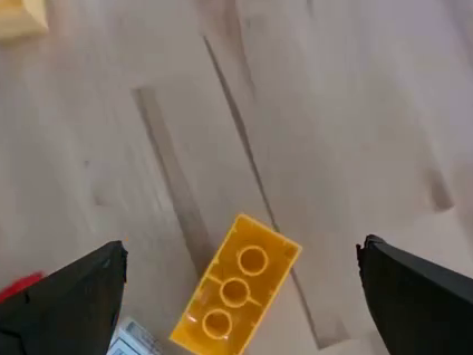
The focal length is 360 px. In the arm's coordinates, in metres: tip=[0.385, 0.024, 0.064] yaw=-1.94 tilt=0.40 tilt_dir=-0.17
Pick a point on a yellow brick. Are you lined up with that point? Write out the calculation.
Yellow brick: at (256, 257)
Where the gripper would land: (248, 244)
Offset right in the image ≈ 0.003 m
Offset up in the image ≈ -0.005 m
Image right, in the arm's axes = (cos(yaw), sin(yaw)) = (cos(-1.94), sin(-1.94)) = (-0.361, -0.933)
Image up, in the arm's axes = (-sin(yaw), cos(yaw)) = (0.933, -0.361)
Move = offset right × image right + offset up × image up = 0.003 × (-0.361, -0.933) + (-0.005) × (0.933, -0.361) = (-0.006, -0.001) m
Goal = tip + move = (0.385, 0.024) + (-0.006, -0.001) = (0.379, 0.023) m
Distance to move = √((-0.006)² + (-0.001)²) = 0.006 m
Lined up (within 0.02 m)? 0.006 < 0.02, so yes
